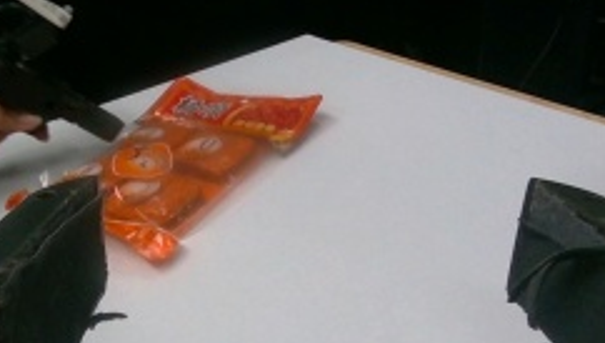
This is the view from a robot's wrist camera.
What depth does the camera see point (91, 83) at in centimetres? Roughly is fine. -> The estimated depth of point (91, 83) from the camera is 127 cm.
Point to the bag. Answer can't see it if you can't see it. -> (188, 168)
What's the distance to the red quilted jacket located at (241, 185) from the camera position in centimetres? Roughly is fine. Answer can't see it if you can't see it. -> can't see it
